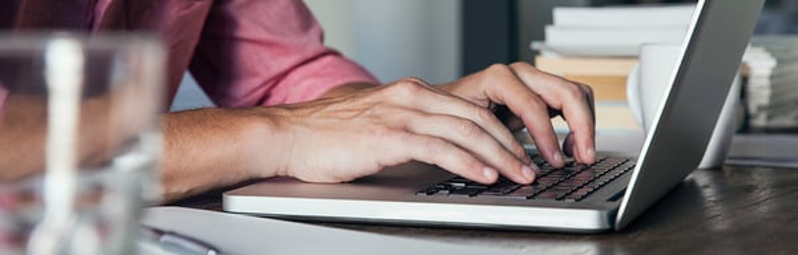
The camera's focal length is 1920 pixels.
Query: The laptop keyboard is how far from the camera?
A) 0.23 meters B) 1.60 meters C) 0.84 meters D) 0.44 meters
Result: B)
